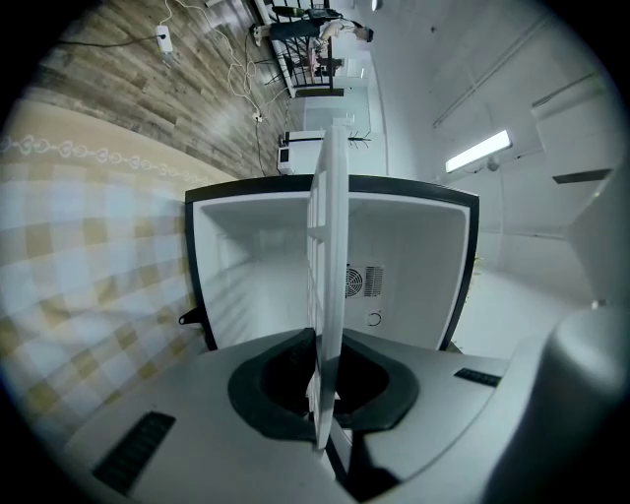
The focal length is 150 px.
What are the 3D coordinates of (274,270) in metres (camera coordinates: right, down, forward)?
(-0.096, 0.040, 0.330)

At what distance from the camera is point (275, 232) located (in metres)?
0.32

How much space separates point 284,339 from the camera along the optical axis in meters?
0.08

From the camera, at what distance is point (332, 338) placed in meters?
0.07

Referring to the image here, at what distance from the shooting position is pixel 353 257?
29.5cm

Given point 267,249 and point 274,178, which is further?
point 267,249

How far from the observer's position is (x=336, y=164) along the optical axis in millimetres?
60

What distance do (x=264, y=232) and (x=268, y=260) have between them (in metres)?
0.06

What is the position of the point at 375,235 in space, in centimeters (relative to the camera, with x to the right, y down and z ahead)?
(11.9, -3.4, 28.7)

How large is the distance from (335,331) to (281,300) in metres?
0.30

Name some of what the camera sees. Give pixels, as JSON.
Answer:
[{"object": "checked cloth", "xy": [70, 265]}, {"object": "shelf", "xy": [324, 286]}]

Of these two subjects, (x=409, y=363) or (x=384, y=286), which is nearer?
(x=409, y=363)

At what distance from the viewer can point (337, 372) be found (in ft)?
0.24

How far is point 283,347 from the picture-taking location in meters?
0.07

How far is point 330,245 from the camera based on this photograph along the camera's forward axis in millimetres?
65

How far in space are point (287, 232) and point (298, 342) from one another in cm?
25.9

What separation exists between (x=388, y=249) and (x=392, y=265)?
0.04m

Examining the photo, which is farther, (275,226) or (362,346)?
(275,226)
